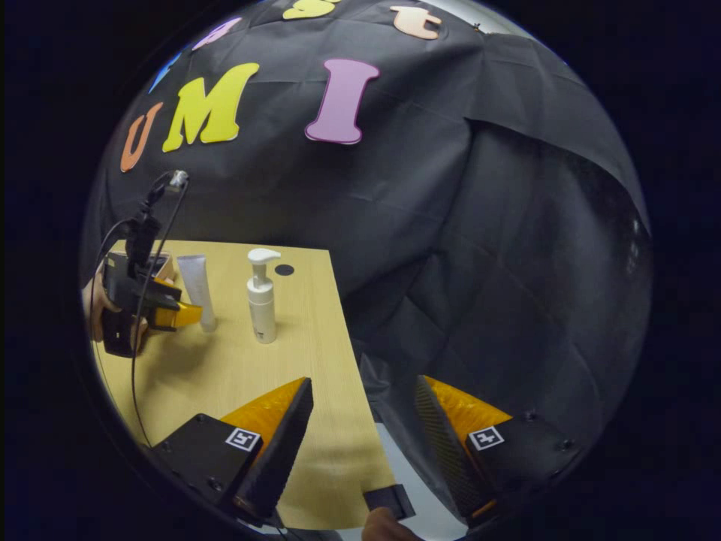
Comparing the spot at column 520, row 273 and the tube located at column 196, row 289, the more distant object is the spot at column 520, row 273.
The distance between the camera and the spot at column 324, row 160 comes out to 66.7 centimetres.
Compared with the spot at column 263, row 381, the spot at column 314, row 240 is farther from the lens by 45.3 centimetres.
